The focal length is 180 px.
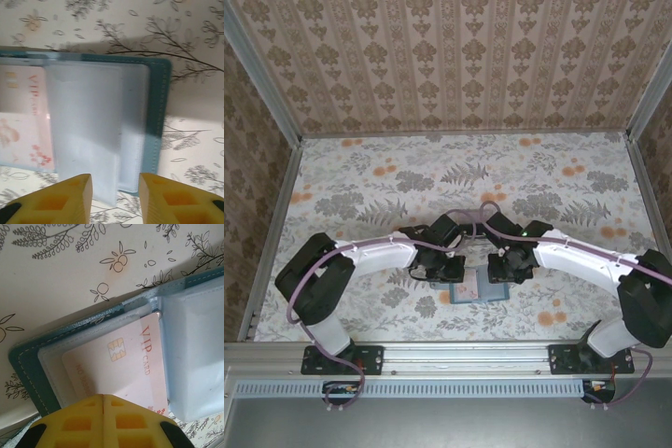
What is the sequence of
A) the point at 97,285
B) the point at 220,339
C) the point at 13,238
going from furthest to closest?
the point at 220,339
the point at 97,285
the point at 13,238

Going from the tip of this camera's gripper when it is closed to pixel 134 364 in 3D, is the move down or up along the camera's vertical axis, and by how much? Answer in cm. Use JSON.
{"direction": "up", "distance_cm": 1.9}

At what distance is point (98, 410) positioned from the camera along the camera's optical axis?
73 millimetres

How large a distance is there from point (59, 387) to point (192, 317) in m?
0.076

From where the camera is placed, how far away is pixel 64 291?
8.0cm

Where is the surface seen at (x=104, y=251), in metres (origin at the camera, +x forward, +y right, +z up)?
(0.082, -0.004, 0.039)

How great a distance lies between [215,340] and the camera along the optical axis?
0.355ft

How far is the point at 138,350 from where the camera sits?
0.324 ft

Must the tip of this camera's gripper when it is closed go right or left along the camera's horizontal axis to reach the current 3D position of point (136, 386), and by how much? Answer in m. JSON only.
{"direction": "right", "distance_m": 0.019}

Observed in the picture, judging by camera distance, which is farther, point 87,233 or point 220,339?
point 220,339

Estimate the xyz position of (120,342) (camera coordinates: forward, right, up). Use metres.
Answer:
(0.091, 0.004, -0.003)

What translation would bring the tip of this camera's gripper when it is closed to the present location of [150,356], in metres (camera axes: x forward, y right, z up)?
(0.011, 0.026, 0.023)

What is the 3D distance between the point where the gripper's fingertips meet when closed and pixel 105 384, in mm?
9

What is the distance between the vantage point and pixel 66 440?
0.057m

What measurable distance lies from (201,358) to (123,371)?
0.158 ft

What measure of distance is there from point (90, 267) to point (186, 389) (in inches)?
3.74

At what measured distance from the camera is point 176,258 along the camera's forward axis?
104 millimetres

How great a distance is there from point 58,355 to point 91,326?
0.068ft

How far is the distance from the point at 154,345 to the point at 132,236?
0.056 metres

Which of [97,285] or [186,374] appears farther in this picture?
[186,374]

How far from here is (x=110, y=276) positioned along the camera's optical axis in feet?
0.288

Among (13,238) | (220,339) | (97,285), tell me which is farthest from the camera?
(220,339)

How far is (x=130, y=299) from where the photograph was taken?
97 millimetres

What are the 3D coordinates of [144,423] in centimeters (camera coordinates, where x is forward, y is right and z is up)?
(6.7, 1.2, -3.2)

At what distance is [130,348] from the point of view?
9.6cm

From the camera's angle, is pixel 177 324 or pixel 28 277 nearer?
pixel 28 277

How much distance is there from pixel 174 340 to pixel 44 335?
0.071 metres
